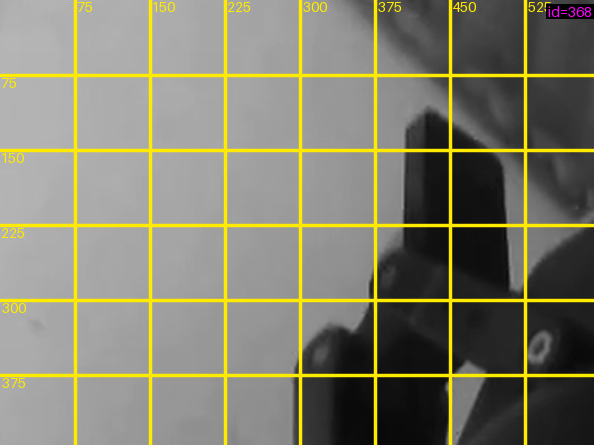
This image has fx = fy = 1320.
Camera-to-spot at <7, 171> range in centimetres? 43.3 cm
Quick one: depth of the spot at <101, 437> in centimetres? 51.1 cm
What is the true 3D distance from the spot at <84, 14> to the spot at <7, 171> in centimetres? 6.6 cm
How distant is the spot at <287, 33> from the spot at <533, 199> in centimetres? 9.7 cm
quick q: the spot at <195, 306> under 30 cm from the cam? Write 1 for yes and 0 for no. 0
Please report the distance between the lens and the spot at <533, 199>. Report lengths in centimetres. 41.9 cm
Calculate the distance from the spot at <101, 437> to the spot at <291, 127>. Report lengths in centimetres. 16.3 cm
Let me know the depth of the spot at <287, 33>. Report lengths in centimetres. 38.9 cm
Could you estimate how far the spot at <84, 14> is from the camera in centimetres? 39.3 cm
